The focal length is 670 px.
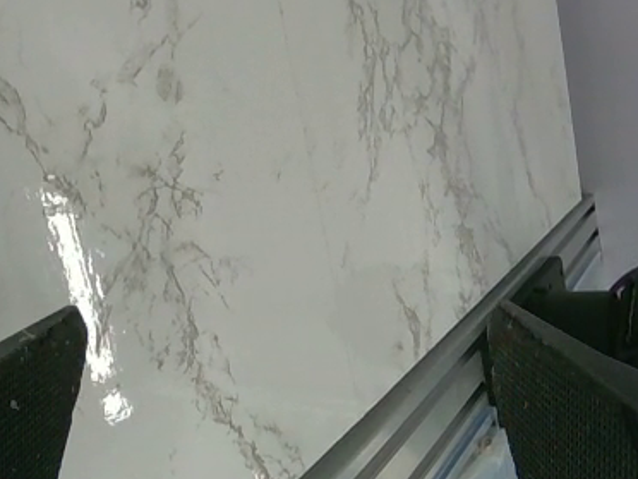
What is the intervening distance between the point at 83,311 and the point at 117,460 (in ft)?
0.159

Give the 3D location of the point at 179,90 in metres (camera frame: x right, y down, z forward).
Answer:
(-0.050, -0.053, 0.238)

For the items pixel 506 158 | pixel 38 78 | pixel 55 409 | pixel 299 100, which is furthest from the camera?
pixel 506 158

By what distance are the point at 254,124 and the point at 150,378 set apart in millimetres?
111

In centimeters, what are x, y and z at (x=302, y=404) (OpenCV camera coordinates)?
(-0.7, 7.1, 29.1)

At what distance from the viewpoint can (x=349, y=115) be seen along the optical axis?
1.110 ft

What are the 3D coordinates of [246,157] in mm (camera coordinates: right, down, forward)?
(-29, -33, 268)

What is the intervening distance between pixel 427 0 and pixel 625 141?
16.69 inches

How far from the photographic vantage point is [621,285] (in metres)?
0.503

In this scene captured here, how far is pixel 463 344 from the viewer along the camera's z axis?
44.3 cm

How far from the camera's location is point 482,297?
1.564 feet

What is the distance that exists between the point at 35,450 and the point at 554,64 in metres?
0.674

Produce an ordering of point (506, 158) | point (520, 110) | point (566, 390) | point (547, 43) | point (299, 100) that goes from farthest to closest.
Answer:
point (547, 43), point (520, 110), point (506, 158), point (299, 100), point (566, 390)

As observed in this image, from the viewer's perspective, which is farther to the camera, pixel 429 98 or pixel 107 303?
pixel 429 98

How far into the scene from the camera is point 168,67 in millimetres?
235

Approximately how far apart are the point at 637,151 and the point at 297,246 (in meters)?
0.591

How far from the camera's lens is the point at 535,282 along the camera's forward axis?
0.555 metres

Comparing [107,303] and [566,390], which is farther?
[107,303]

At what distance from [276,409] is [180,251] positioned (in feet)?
0.273

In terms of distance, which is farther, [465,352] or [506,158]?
[506,158]

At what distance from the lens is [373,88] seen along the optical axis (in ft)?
1.186

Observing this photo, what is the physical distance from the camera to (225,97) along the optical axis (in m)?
0.259

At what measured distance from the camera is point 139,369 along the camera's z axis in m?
0.216
